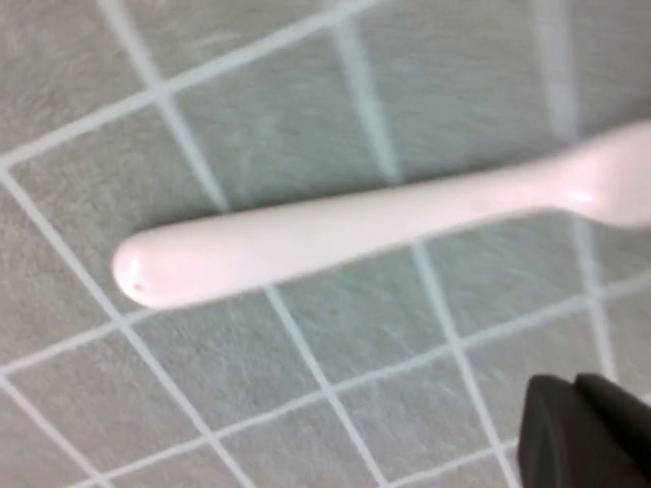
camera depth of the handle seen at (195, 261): 15.6 cm
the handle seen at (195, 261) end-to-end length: 11.0 cm
